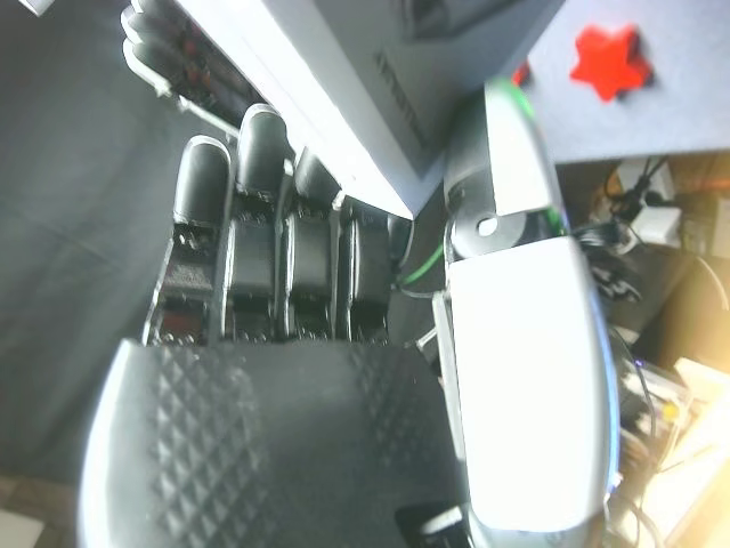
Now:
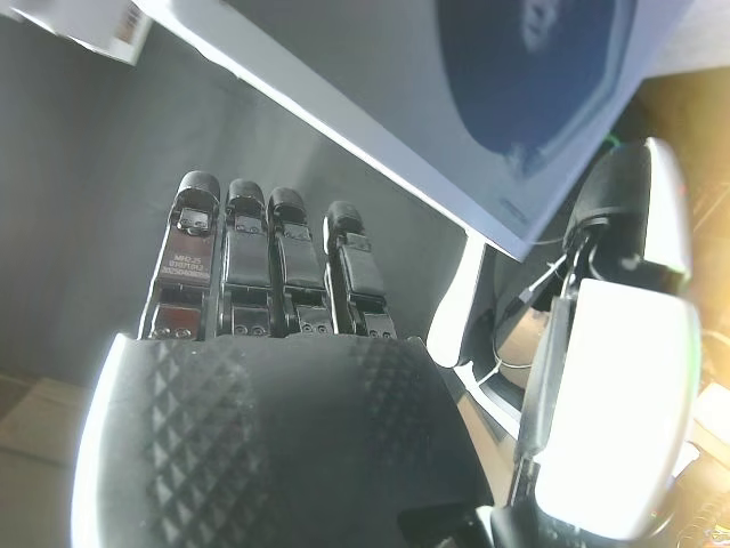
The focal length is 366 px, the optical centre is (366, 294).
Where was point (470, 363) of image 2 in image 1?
hidden
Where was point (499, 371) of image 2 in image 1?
hidden
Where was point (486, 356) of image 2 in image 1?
hidden
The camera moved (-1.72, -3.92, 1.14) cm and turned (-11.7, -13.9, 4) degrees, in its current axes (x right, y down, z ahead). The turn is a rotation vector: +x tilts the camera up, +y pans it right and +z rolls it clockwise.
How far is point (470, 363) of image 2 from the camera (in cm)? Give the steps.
In image 1: hidden, so can't triangulate
Depth by eye: about 52.5 cm
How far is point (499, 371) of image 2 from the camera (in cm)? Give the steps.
In image 1: hidden, so can't triangulate
Depth by eye: about 53.4 cm
